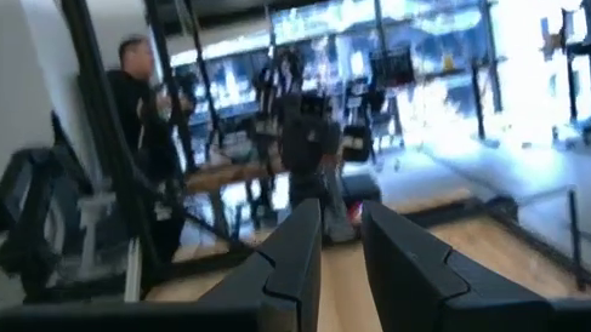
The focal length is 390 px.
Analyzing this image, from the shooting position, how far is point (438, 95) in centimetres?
450.7

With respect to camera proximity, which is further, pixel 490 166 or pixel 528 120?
pixel 528 120

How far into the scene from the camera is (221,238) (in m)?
0.840

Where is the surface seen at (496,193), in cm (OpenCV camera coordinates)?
(161.8, 21.9, 310.5)

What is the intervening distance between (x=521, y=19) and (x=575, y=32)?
0.599 metres

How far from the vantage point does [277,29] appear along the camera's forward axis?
173.01 inches

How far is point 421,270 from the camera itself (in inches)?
2.71

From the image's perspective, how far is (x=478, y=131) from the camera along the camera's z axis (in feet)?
15.083

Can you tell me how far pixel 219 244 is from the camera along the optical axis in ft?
3.225

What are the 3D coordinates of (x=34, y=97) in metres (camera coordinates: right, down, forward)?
(-2.361, -0.624, 3.633)

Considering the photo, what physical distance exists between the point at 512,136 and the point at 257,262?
4.888m

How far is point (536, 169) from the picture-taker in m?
3.385

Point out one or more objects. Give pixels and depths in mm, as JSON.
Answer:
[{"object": "person", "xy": [145, 114], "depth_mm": 2330}]

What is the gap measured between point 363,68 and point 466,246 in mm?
3961

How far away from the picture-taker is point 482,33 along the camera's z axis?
438.6cm

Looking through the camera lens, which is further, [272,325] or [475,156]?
[475,156]

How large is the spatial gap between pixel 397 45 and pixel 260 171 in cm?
318.2

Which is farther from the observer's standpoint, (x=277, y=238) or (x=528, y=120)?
(x=528, y=120)
